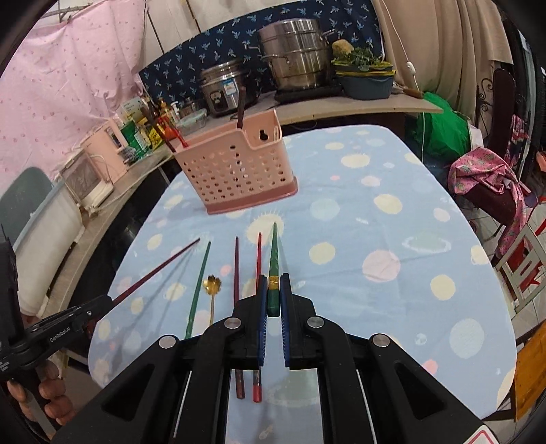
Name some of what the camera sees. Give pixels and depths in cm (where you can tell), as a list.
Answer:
- rice cooker [225,87]: 77.5 cm
- steel steamer pot [299,55]: 59.2 cm
- green chopstick [273,260]

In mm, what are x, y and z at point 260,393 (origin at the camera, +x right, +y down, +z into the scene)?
(-15, 169, 169)

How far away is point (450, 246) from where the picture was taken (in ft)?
0.691

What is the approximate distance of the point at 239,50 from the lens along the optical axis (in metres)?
0.834

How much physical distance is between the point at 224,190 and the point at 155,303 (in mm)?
230

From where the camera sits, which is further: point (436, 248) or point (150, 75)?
point (150, 75)

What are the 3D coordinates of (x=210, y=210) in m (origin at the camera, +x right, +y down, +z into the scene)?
(-0.130, -0.037, 0.412)

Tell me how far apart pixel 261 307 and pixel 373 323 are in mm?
162

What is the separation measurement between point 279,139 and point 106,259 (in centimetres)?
83.6

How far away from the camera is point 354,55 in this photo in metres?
0.496

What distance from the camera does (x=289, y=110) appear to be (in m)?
0.680

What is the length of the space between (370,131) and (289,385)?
582 mm

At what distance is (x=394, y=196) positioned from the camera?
30.2cm

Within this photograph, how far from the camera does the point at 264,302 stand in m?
0.097

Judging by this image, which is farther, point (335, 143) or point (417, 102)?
point (417, 102)

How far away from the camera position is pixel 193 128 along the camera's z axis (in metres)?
0.835

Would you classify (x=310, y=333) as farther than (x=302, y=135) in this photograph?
No

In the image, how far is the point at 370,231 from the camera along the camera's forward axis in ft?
0.889
